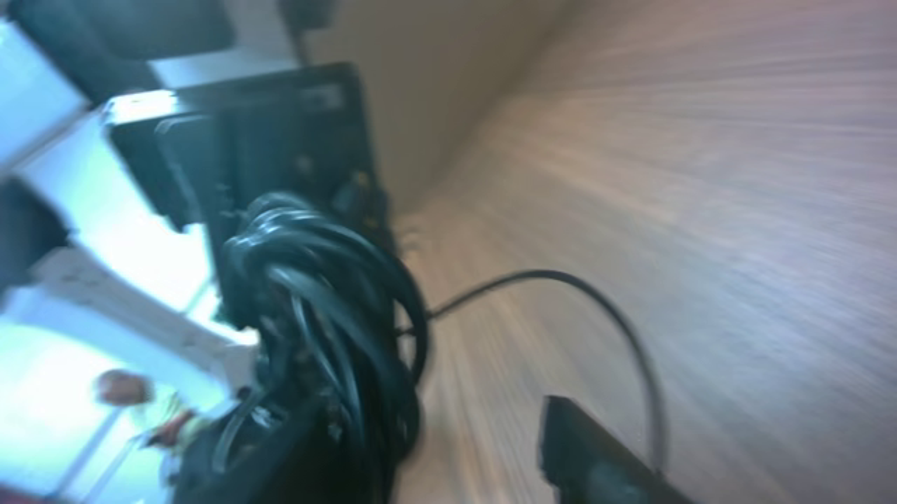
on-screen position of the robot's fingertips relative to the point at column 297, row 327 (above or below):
below
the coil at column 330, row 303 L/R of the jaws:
left
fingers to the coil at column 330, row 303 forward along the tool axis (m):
0.013
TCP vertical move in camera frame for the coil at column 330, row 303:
up
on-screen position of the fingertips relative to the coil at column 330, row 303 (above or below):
below
